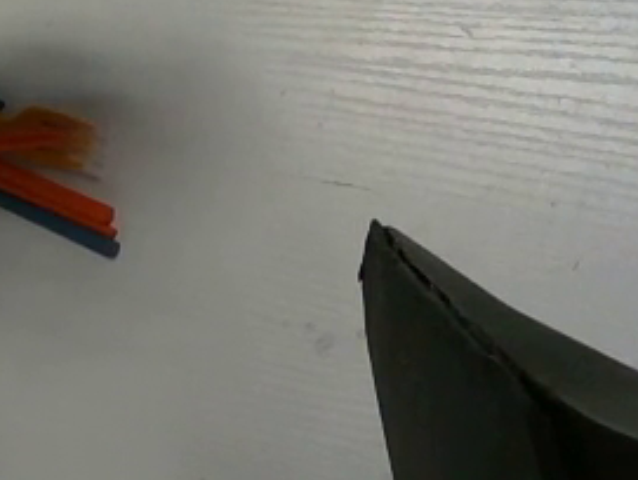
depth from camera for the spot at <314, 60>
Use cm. 33.4 centimetres
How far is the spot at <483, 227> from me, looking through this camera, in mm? 315 millimetres
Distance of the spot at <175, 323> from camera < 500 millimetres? Yes
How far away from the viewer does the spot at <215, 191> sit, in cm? 34.3 centimetres
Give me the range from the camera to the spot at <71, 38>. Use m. 0.364 metres
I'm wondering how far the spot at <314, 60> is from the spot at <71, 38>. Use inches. 4.1 inches
